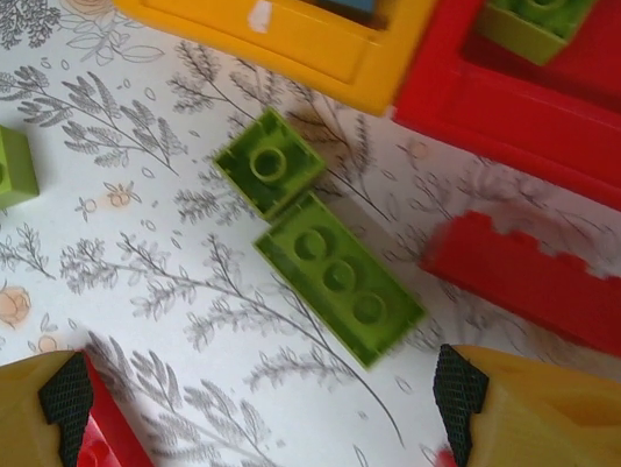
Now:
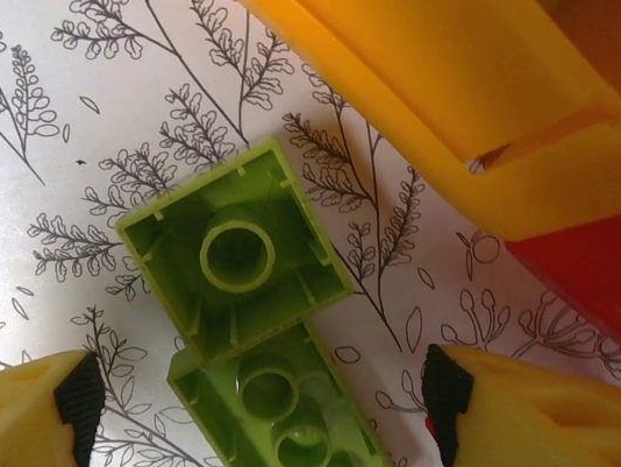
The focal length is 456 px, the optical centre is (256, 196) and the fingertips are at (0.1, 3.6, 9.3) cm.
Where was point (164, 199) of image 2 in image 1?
[230, 144]
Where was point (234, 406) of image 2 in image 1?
[292, 256]
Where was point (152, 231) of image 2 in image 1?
[228, 159]
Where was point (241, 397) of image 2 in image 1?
[293, 248]
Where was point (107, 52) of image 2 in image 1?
[198, 109]
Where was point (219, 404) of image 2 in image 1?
[284, 257]
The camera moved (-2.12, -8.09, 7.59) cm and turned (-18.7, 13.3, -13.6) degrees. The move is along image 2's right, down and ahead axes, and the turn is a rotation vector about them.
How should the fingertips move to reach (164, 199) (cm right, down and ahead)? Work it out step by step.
In image 1: (230, 144)
Lens distortion: small
Corrected for the turn = (230, 144) rotated by (18.7, -13.3, 13.6) degrees = (147, -43)
Shift in y = -43 − 199 = -242 px
Pixels from centre = -43 − 196 = -239 px
Depth = (focal length × move down − pixels from centre × move ahead) / shift = (456 × (-8.09) − (-239) × 7.59) / (-242) = (-3689.04 − (-1814.01)) / (-242) = -1875.03 / (-242) = 7.7 cm
Right of the camera = (x − centre x) × depth / focal length = (164 − 256) × 7.7 / 456 = -1.6 cm
Down from the camera = (y − centre y) × depth / focal length = (199 − 196) × 7.7 / 456 = 0.1 cm
Offset = (right, down, depth) − fingertips = (-1.6, 0.1, 7.7) − (0.1, 3.6, 9.3) = (-1.7, -3.5, -1.6) cm
If I closed now, would that point be between the fingertips? no
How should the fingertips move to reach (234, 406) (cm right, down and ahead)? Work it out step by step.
In image 1: (292, 256)
Lens distortion: small
Corrected for the turn = (292, 256) rotated by (18.7, -13.3, 13.6) degrees = (188, 100)
Shift in y = 100 − 406 = -306 px
Pixels from centre = 100 − 196 = -96 px
Depth = (focal length × move down − pixels from centre × move ahead) / shift = (456 × (-8.09) − (-96) × 7.59) / (-306) = (-3689.04 − (-728.64)) / (-306) = -2960.4 / (-306) = 9.7 cm
Right of the camera = (x − centre x) × depth / focal length = (234 − 256) × 9.7 / 456 = -0.5 cm
Down from the camera = (y − centre y) × depth / focal length = (406 − 196) × 9.7 / 456 = 4.5 cm
Offset = (right, down, depth) − fingertips = (-0.5, 4.5, 9.7) − (0.1, 3.6, 9.3) = (-0.6, 0.9, 0.4) cm
If I closed now, would that point be between the fingertips? yes
